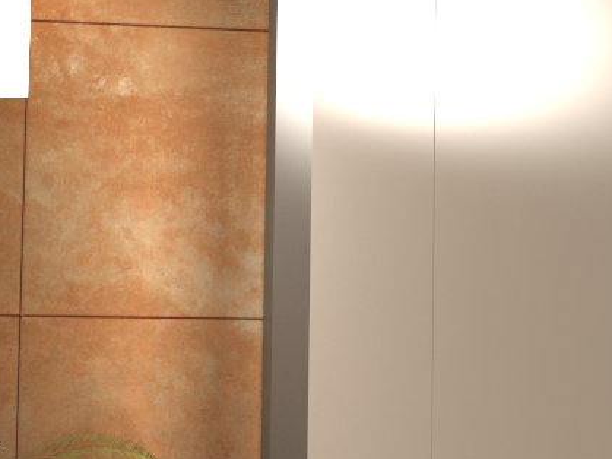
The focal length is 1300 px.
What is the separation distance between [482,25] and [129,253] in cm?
263

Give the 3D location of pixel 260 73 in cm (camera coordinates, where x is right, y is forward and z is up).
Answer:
(-15, 437, 53)

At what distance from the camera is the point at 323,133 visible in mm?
2661

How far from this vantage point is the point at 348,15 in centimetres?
249

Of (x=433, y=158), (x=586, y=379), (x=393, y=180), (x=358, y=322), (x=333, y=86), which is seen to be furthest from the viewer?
(x=333, y=86)

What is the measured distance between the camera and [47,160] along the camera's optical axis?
165 inches

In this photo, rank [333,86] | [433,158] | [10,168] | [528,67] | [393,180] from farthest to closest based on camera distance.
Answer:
[10,168]
[333,86]
[393,180]
[433,158]
[528,67]

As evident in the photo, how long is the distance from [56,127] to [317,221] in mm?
1762

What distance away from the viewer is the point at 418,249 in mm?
2047

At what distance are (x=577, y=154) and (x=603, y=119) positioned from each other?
73mm

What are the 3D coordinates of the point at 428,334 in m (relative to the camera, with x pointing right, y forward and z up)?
(0.18, 1.99, -0.16)

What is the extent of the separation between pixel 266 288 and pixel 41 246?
0.75 meters

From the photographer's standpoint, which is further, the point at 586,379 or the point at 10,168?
the point at 10,168

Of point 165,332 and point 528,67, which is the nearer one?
point 528,67

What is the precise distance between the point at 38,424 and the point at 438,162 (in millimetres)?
2574

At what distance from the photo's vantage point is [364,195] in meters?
2.35

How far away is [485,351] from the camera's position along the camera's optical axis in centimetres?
176

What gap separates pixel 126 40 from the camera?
427cm

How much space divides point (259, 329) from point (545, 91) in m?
2.85

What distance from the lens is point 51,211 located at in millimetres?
4203

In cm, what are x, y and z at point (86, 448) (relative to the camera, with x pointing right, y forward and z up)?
(-72, 422, -71)

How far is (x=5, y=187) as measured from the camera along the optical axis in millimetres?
4169
